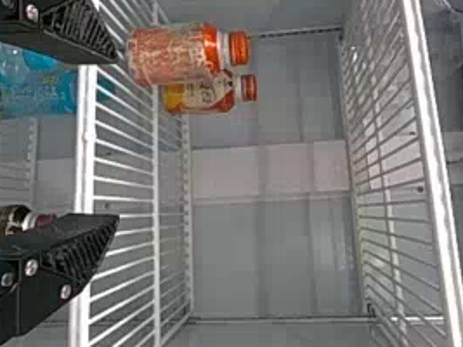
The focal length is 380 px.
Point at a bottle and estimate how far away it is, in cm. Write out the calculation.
Location: (177, 54)
Edges: (128, 58), (249, 47)
Size in the image = sqrt((249 - 128)**2 + (58 - 47)**2) = 121 px
Physical size ~ 13.0 cm
Depth = focal length * physical size / size in the image = 380 * 13.0 / 121 = 40.8 cm
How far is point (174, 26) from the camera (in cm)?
40.9
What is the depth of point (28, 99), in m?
0.517
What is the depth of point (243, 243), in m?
0.633
